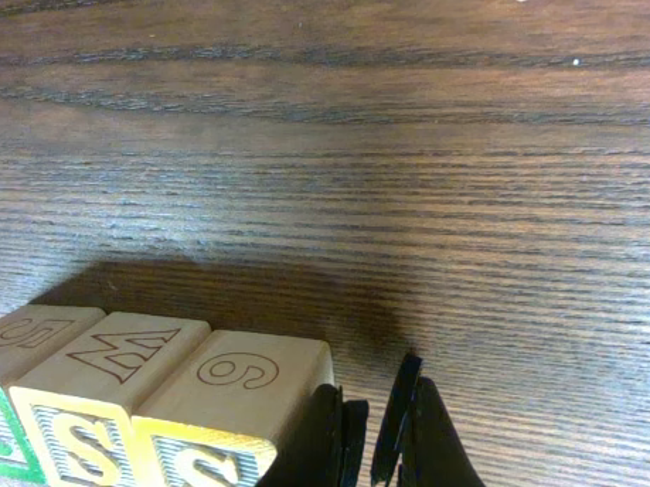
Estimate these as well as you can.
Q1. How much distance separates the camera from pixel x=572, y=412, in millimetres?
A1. 92

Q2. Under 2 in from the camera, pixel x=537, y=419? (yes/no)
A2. No

